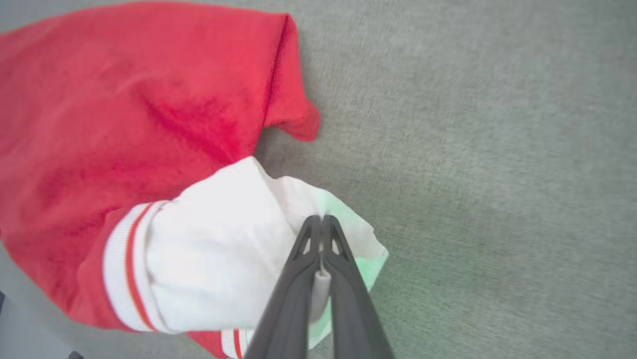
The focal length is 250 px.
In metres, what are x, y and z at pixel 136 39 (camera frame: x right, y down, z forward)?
(-0.114, -0.088, 0.150)

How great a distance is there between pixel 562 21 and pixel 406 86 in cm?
10.5

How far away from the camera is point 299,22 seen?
0.175 meters

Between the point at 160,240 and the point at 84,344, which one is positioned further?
the point at 84,344

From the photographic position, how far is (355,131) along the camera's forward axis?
15.2cm

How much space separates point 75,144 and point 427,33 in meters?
0.218

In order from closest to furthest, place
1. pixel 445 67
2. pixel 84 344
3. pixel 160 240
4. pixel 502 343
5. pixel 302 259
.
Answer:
pixel 302 259
pixel 160 240
pixel 502 343
pixel 445 67
pixel 84 344

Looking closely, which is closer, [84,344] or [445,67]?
[445,67]

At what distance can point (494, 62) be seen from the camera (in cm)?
14.4

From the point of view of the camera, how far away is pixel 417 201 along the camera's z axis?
0.458 feet

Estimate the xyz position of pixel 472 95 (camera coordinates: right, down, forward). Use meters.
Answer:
(0.091, -0.049, 0.143)

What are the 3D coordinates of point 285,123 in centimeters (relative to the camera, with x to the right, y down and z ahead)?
(-1.8, -3.2, 14.1)

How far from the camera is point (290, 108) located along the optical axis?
0.136 meters

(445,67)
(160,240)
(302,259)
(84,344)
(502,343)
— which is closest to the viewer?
(302,259)

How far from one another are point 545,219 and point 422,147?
0.073 meters

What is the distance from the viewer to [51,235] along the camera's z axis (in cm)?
13.2

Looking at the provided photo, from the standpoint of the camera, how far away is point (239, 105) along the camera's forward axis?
0.137 m

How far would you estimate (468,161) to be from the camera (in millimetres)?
138

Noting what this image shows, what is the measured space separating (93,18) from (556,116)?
28.9 centimetres

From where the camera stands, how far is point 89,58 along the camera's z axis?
14.7 cm

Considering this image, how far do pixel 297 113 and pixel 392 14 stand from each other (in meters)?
0.100

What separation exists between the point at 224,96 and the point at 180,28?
0.059 meters

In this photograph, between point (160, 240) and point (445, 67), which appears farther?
point (445, 67)
